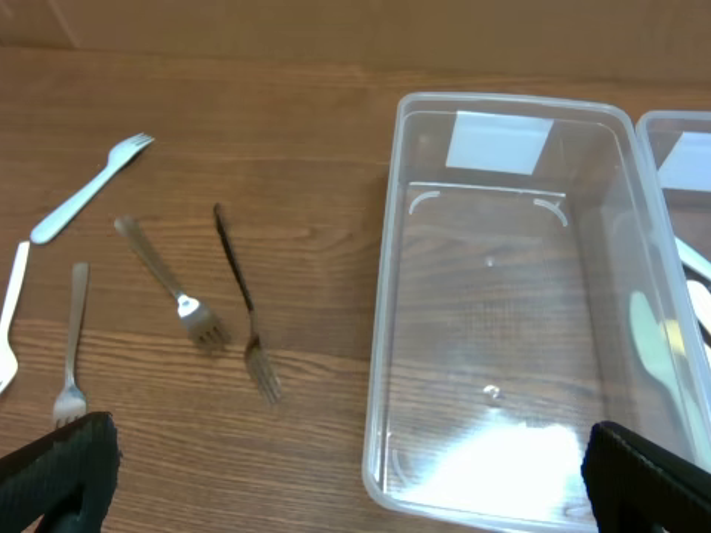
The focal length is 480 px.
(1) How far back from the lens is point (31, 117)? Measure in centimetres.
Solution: around 53.8cm
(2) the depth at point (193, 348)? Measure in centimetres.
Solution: around 38.3cm
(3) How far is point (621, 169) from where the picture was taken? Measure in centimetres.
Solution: around 37.4cm
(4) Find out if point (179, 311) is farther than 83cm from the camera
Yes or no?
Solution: no
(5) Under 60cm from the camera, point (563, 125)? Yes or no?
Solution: yes
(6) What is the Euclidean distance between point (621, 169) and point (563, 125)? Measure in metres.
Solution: around 0.060m
